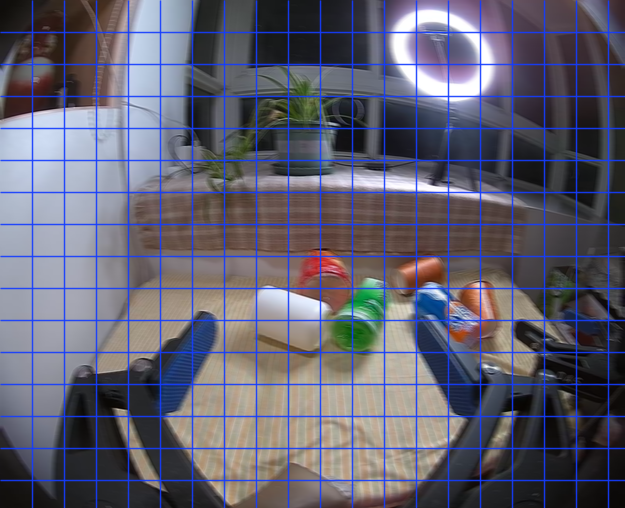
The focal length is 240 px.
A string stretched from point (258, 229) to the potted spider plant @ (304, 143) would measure 20 centimetres.
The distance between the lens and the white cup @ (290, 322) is 30 centimetres.
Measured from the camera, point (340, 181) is 45 centimetres away.
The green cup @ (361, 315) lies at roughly 30 centimetres from the camera.
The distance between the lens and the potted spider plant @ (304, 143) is 47 centimetres.
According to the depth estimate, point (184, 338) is 8 centimetres from the camera.
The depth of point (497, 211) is 43 centimetres.
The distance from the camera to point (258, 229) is 45 centimetres.
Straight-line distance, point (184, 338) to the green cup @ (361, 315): 25 centimetres.
